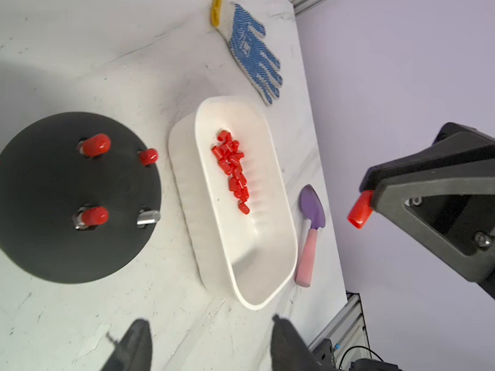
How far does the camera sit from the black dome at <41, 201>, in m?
I'd say 0.18 m.

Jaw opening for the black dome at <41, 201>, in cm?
I'd say 11 cm.

